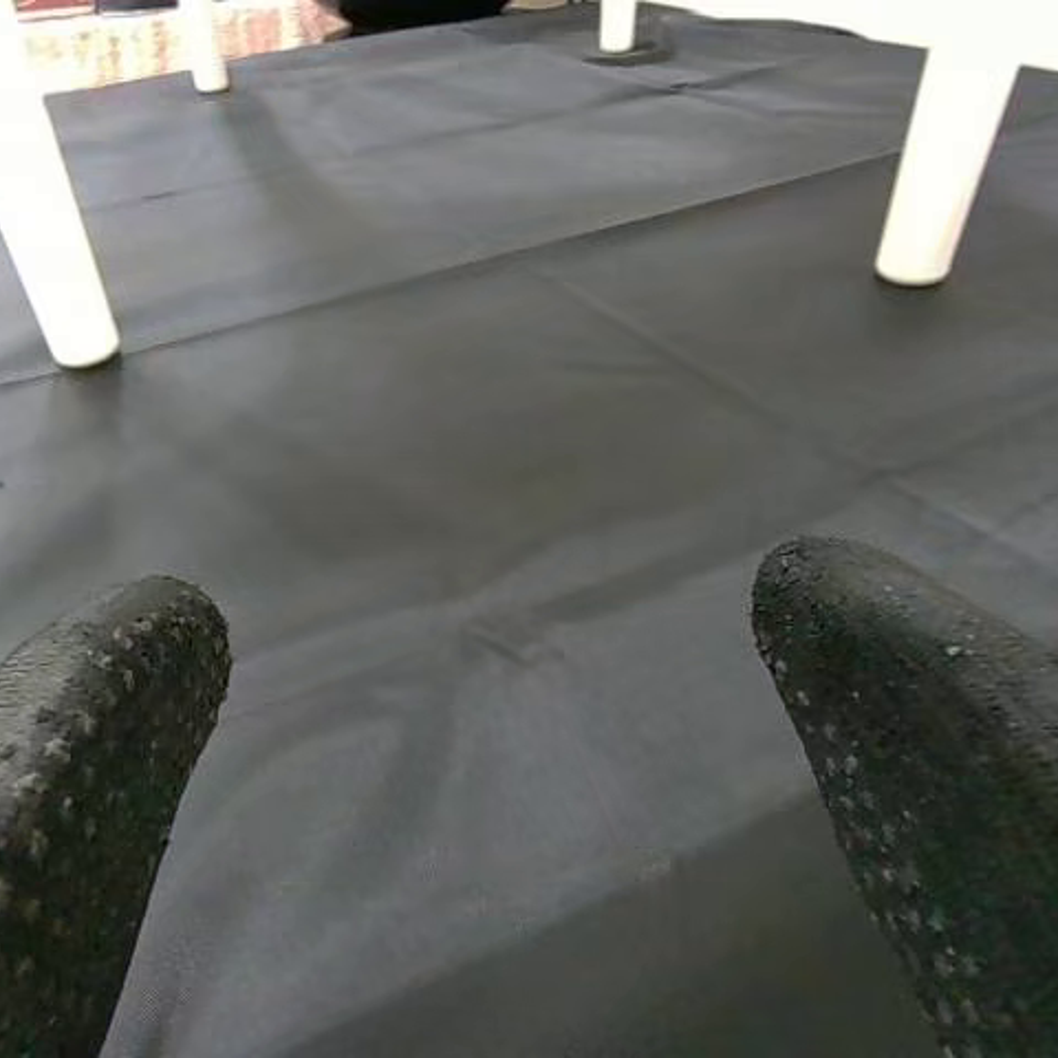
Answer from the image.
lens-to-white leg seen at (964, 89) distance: 12.3in
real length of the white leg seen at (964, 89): 3.3in
